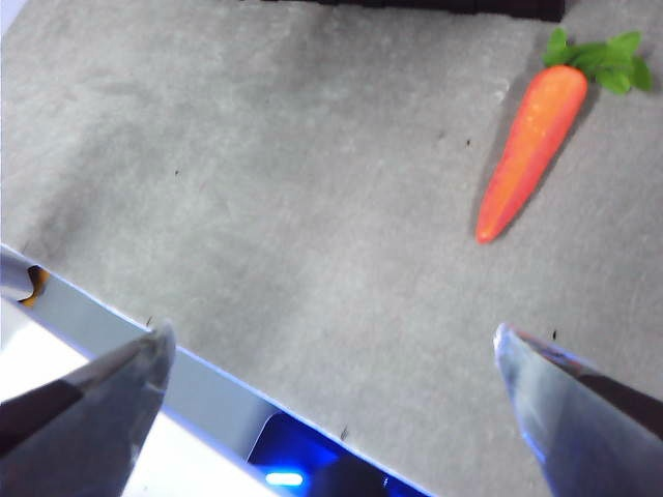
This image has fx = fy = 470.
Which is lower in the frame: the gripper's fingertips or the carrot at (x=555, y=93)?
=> The gripper's fingertips.
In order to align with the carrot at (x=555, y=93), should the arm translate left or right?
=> Right.
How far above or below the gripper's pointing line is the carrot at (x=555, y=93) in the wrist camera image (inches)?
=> 2.1 inches up.
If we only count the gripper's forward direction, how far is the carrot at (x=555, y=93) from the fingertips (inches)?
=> About 9.1 inches.
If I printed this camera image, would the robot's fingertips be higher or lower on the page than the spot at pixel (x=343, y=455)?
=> Higher.
